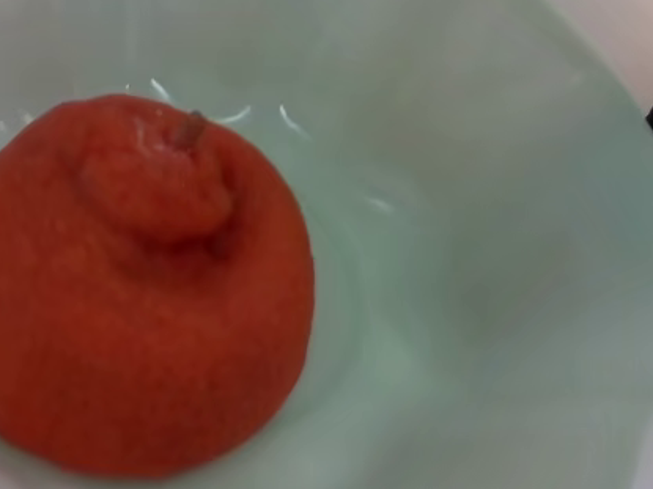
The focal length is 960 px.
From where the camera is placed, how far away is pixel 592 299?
0.753 feet

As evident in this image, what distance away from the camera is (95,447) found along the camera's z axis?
198 millimetres

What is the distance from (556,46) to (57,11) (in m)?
0.136

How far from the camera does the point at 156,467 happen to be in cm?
20.7

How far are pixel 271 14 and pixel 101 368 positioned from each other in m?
0.136

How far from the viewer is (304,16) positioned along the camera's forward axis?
283mm

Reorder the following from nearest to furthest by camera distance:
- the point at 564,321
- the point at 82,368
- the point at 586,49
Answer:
1. the point at 82,368
2. the point at 564,321
3. the point at 586,49

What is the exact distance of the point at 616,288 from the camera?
0.745 ft

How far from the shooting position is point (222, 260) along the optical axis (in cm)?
19.9

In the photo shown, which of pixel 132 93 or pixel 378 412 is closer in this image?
pixel 378 412

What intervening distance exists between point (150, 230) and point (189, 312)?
0.061ft

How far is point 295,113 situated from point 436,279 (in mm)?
69

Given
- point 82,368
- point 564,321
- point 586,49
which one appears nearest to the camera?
point 82,368

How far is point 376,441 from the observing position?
9.21 inches

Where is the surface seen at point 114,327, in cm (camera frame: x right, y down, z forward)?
(-4.2, 1.6, 18.7)

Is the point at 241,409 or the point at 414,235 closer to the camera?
the point at 241,409

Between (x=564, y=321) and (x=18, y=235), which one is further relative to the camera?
(x=564, y=321)

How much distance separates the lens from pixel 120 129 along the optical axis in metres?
0.192

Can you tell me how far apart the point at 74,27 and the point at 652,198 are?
6.23 inches

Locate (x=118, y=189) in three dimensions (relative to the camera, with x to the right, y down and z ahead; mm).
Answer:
(-41, -11, 187)

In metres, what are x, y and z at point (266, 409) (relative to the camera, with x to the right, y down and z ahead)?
(-0.013, 0.037, 0.216)

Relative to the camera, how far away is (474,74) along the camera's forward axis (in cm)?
27.2
